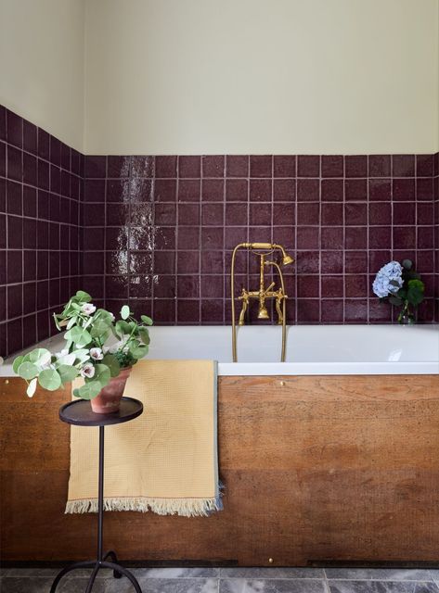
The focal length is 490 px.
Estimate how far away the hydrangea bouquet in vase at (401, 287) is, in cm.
253.3
